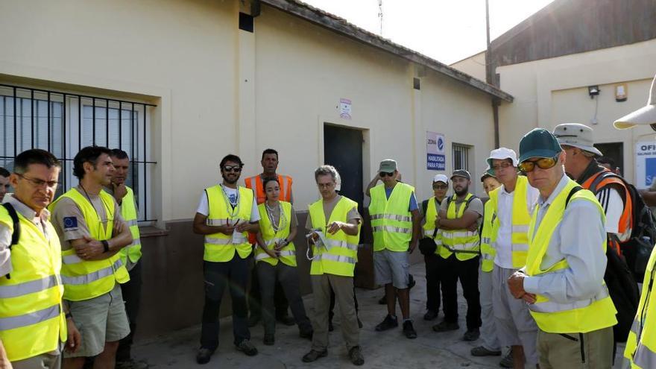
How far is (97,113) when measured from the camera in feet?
15.0

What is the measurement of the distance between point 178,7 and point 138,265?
9.66ft

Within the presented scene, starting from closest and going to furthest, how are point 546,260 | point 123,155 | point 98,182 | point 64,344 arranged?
point 546,260 < point 64,344 < point 98,182 < point 123,155

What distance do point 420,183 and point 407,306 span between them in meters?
4.25

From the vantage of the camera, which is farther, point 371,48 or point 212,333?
point 371,48

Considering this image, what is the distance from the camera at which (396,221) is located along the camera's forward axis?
5.00 m

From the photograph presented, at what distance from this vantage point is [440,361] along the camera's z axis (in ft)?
13.8

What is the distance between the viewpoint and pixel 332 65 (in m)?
6.98

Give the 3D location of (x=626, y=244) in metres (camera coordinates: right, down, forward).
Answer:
(1.73, 0.35, 2.53)

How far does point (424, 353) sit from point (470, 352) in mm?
464

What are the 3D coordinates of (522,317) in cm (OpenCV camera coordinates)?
(148, 102, 333)

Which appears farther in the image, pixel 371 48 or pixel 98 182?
pixel 371 48

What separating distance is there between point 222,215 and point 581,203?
10.7ft

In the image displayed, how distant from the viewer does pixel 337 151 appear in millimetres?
7680

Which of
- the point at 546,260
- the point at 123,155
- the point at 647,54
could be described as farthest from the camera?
the point at 647,54

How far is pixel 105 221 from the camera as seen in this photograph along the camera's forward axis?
3.16 meters

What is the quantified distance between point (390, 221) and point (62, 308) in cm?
336

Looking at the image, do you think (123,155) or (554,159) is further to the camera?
(123,155)

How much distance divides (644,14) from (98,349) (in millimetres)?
13498

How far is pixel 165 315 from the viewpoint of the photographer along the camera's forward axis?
478 centimetres

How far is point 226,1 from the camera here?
5512 mm

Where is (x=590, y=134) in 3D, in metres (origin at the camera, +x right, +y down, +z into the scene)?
(1.58, -0.30, 2.63)

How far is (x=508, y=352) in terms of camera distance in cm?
405
